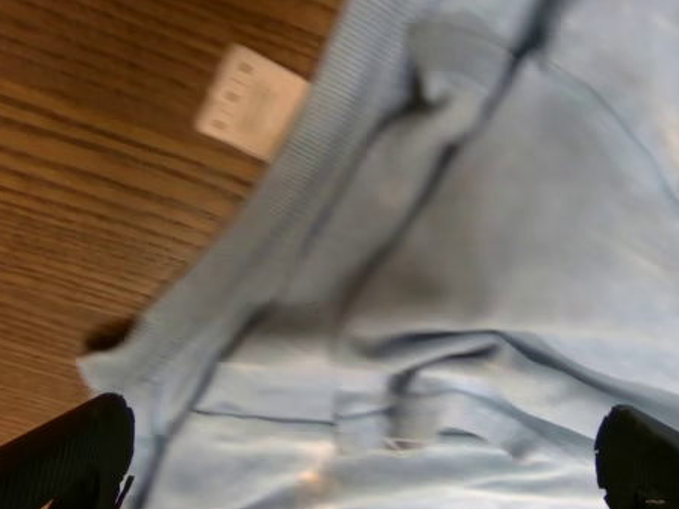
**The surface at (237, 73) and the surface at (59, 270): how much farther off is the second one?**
3 centimeters

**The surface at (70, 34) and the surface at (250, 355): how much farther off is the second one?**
5 centimeters

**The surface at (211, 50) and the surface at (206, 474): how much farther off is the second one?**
8 centimeters

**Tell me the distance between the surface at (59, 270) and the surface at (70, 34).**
8 centimeters

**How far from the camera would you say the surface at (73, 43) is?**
13 centimeters

